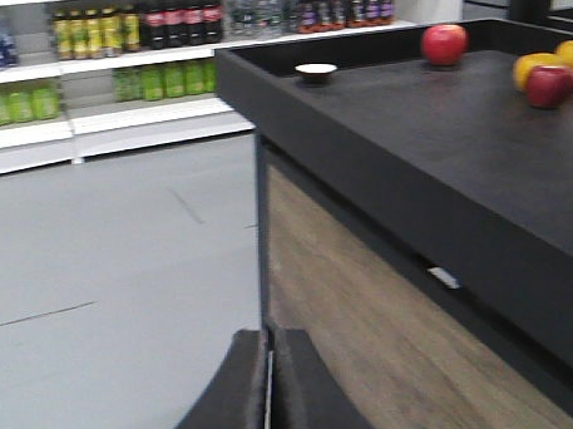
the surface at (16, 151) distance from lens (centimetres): 275
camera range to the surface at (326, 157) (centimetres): 92
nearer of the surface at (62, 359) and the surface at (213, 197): surface at (62, 359)
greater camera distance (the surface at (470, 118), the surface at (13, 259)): surface at (13, 259)
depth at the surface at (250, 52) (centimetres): 130
